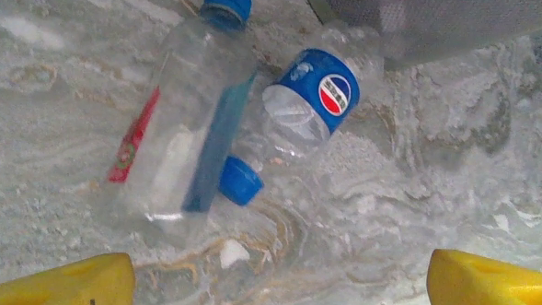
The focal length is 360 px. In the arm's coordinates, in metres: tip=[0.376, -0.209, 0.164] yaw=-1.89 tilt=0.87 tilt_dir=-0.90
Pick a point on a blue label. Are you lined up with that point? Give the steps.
Blue label: pixel (317, 76)
Going straight down, the gripper lands at: (144, 245)
Offset right in the image ~ 0.088 m
Offset up in the image ~ 0.107 m
Image right, in the arm's axes = (cos(yaw), sin(yaw)) = (cos(-1.89), sin(-1.89)) = (-0.314, -0.949)
Image up, in the arm's axes = (-sin(yaw), cos(yaw)) = (0.949, -0.314)
Move = offset right * image right + offset up * image up = 0.088 * (-0.314, -0.949) + 0.107 * (0.949, -0.314) = (0.074, -0.117) m
Target = tip + move = (0.376, -0.209) + (0.074, -0.117) = (0.450, -0.326) m
Length of the move = sqrt(0.074**2 + (-0.117)**2) = 0.138 m
Lined up (within 0.02 m)? 0.138 >= 0.02, so no
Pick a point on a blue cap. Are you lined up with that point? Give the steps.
Blue cap: pixel (242, 183)
Going straight down, the gripper lands at: (144, 245)
Offset right in the image ~ 0.046 m
Offset up in the image ~ 0.036 m
Image right, in the arm's axes = (cos(yaw), sin(yaw)) = (cos(-1.89), sin(-1.89)) = (-0.314, -0.949)
Image up, in the arm's axes = (-sin(yaw), cos(yaw)) = (0.949, -0.314)
Move = offset right * image right + offset up * image up = 0.046 * (-0.314, -0.949) + 0.036 * (0.949, -0.314) = (0.020, -0.055) m
Target = tip + move = (0.376, -0.209) + (0.020, -0.055) = (0.396, -0.264) m
Length of the move = sqrt(0.020**2 + (-0.055)**2) = 0.059 m
Lined up (within 0.02 m)? 0.059 >= 0.02, so no
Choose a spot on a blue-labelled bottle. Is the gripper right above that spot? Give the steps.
Blue-labelled bottle: pixel (289, 122)
Going straight down, the gripper lands at: (144, 245)
Offset right in the image ~ 0.069 m
Offset up in the image ~ 0.074 m
Image right, in the arm's axes = (cos(yaw), sin(yaw)) = (cos(-1.89), sin(-1.89)) = (-0.314, -0.949)
Image up, in the arm's axes = (-sin(yaw), cos(yaw)) = (0.949, -0.314)
Move = offset right * image right + offset up * image up = 0.069 * (-0.314, -0.949) + 0.074 * (0.949, -0.314) = (0.049, -0.089) m
Target = tip + move = (0.376, -0.209) + (0.049, -0.089) = (0.425, -0.298) m
Length of the move = sqrt(0.049**2 + (-0.089)**2) = 0.102 m
Lined up (within 0.02 m)? 0.102 >= 0.02, so no
